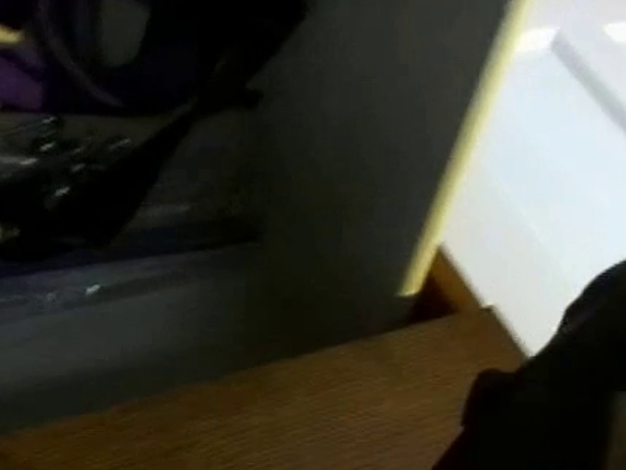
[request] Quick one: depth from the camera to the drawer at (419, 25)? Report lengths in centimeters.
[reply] 42.6
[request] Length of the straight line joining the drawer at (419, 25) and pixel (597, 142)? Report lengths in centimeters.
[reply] 103.5
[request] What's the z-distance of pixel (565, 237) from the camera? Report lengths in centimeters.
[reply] 124.9
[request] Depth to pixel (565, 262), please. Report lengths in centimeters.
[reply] 121.4
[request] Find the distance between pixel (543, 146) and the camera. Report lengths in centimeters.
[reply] 137.2
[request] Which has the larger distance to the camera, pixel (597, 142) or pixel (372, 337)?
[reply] pixel (597, 142)
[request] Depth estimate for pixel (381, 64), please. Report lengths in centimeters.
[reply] 45.2
